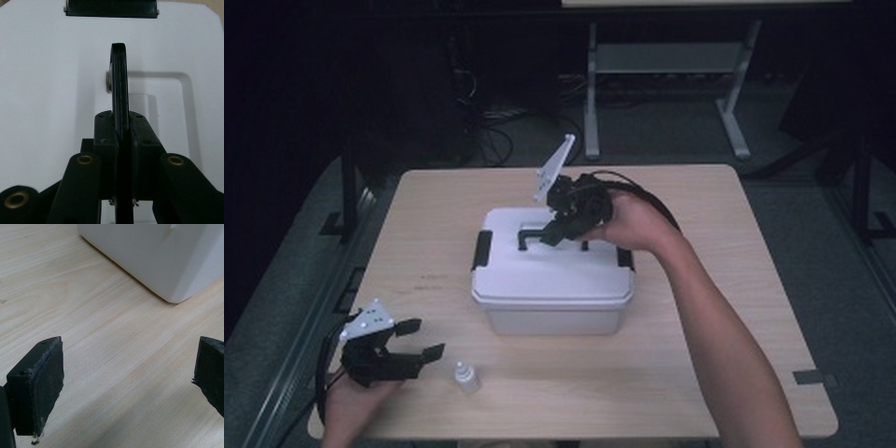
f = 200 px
Prompt: From the camera's point of view, which is nearer: the lid located at x=41, y=104 or the thin handle located at x=119, y=76?
Response: the thin handle

Prompt: Give me the depth of the spot at x=30, y=181. Give it in metres.
Response: 0.118 m

Prompt: Which has the lower depth value, the spot at x=27, y=22 or the spot at x=137, y=184?
Response: the spot at x=137, y=184

